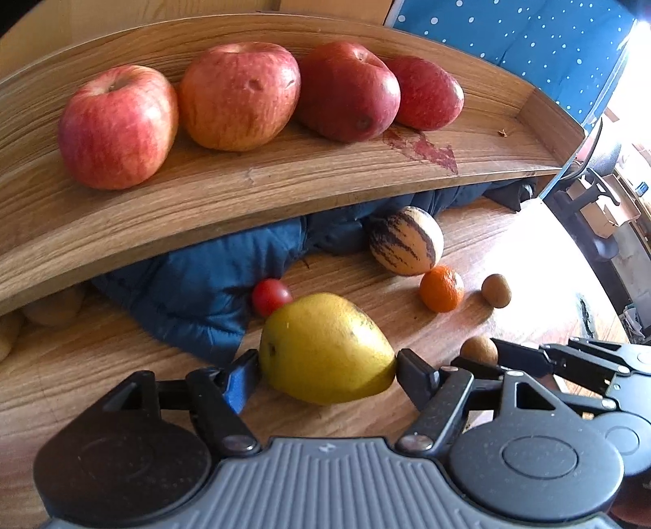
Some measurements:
Which one is farther, camera-wise: the spot at pixel (550, 324) or the spot at pixel (414, 377)?
The spot at pixel (550, 324) is more distant.

The spot at pixel (236, 32) from the spot at pixel (531, 152), distance? Use m.
Best guess: 0.342 meters.

How far from the camera would you say the spot at pixel (125, 196) is? Use m.
The spot at pixel (125, 196) sits about 0.118 meters away.

I'd like to know the distance between the spot at pixel (327, 262) and the spot at pixel (550, 324). Use m.
Somewhere around 0.229 meters.

Which has more distance from the camera: the spot at pixel (531, 152) or the spot at pixel (236, 32)?
The spot at pixel (531, 152) is more distant.

Quick one: depth of the spot at pixel (327, 262)? Use m.
Somewhere near 0.209 meters.

So how far away from us is the spot at pixel (318, 396) in this picture? Use m.
That's 0.120 meters.

How far is the spot at pixel (125, 196) from the spot at pixel (318, 396)? Use m.
Straight line: 0.130 meters.

